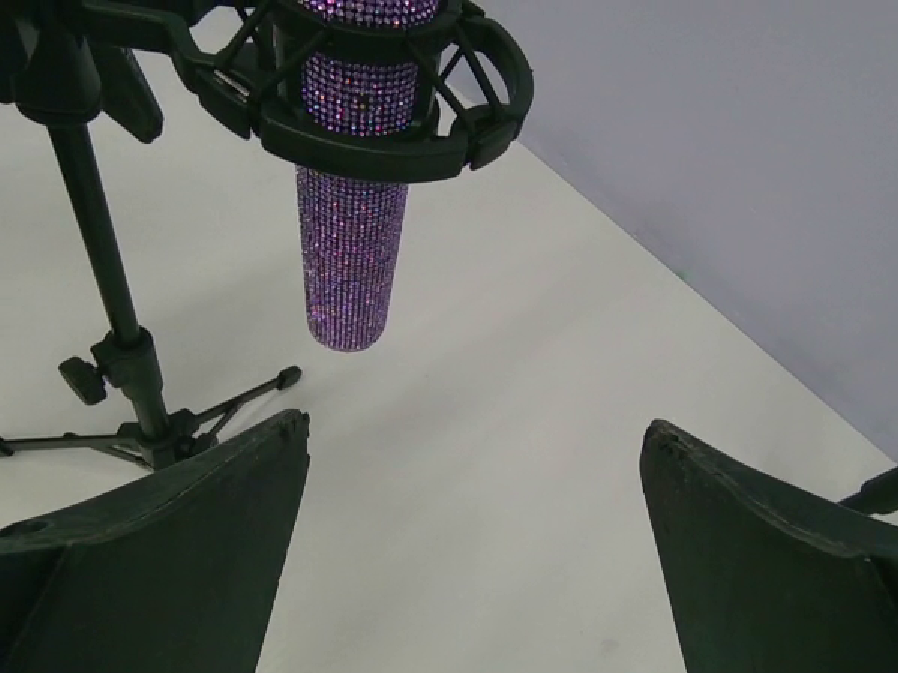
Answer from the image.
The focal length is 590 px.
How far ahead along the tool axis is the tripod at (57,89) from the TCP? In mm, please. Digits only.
74
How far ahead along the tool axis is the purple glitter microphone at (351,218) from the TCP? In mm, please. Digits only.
87
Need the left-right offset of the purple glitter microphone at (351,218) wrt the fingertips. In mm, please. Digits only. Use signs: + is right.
-43
